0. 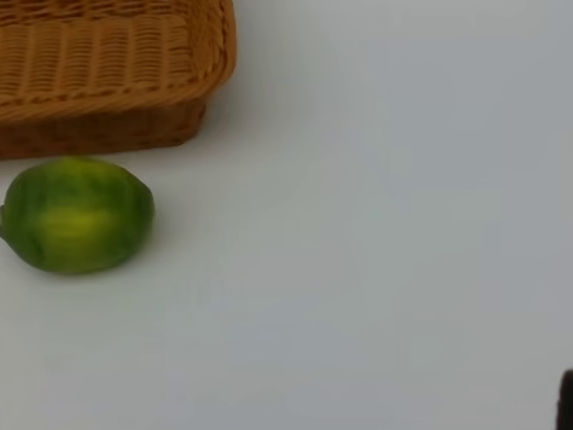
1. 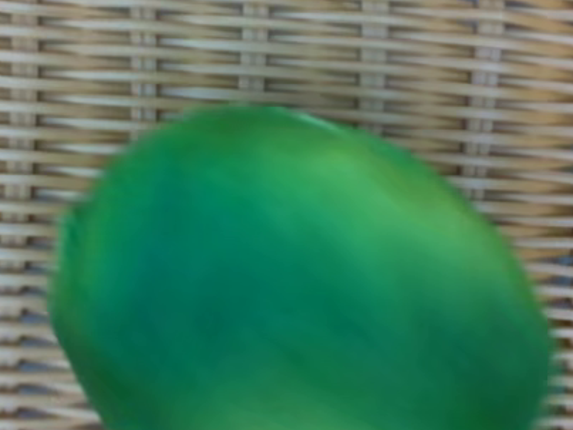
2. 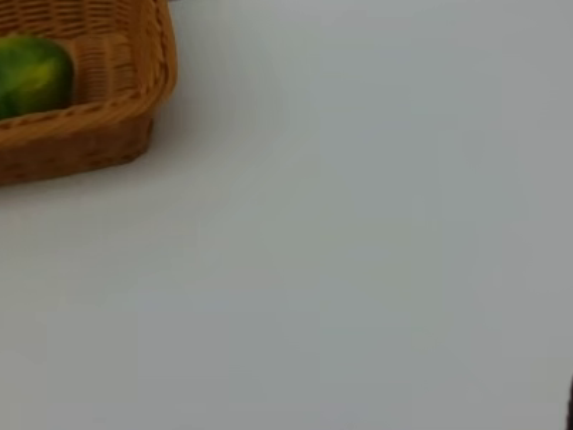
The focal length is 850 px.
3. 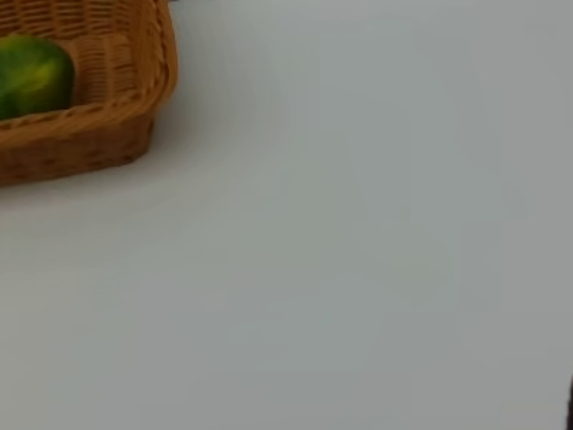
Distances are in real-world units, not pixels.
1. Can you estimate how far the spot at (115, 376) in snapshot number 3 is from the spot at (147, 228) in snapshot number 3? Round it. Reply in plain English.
The actual distance between the spot at (147, 228) in snapshot number 3 and the spot at (115, 376) in snapshot number 3 is close to 10 centimetres.
